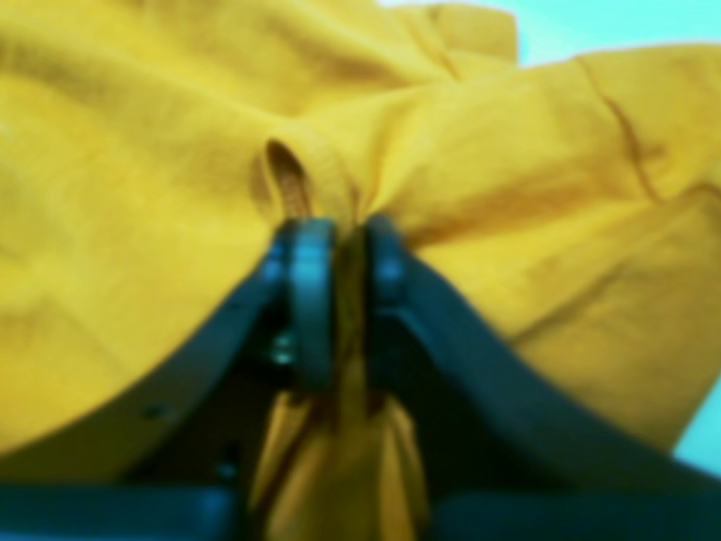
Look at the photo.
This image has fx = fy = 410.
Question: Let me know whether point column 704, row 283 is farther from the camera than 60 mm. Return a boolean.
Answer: True

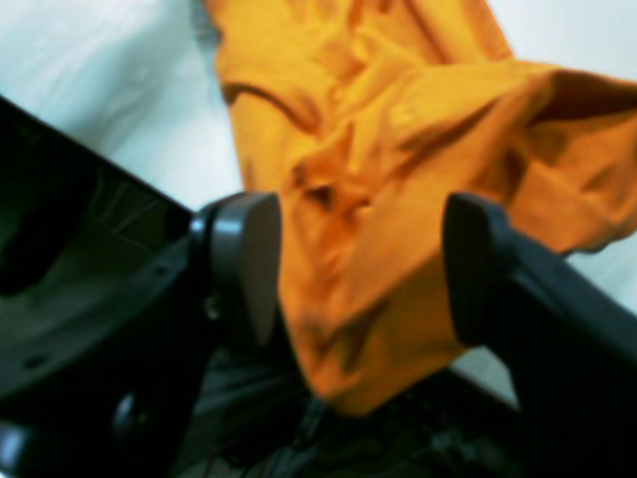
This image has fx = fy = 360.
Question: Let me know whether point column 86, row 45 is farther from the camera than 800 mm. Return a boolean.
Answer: False

